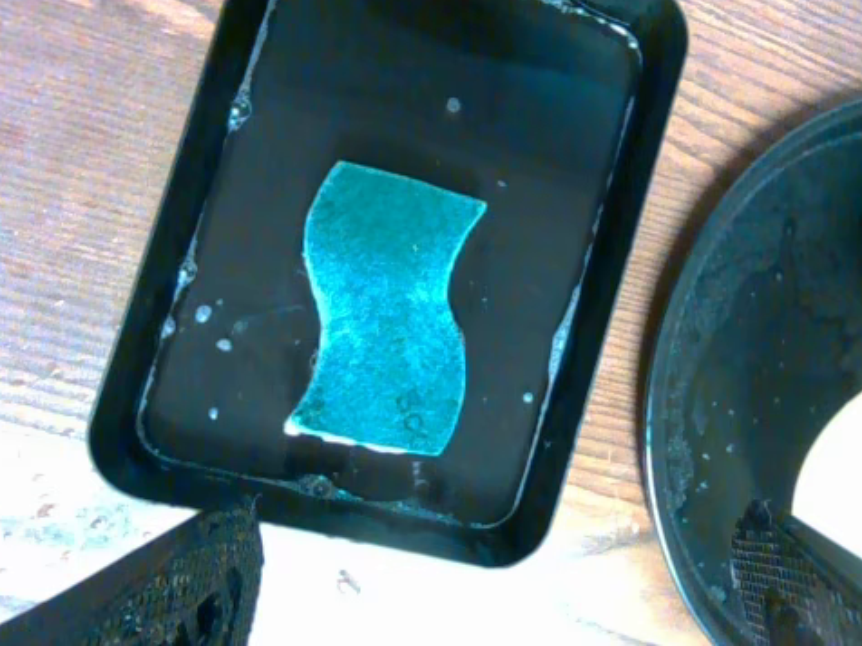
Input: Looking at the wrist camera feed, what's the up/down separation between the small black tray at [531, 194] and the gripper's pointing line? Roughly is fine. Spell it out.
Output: up by two millimetres
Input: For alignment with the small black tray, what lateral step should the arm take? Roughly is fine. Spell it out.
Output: right by sixteen millimetres
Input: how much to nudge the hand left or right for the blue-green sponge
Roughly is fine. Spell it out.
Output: left by fifty-three millimetres
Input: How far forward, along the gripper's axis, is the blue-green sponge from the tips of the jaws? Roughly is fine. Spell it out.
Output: one hundred seventy-two millimetres
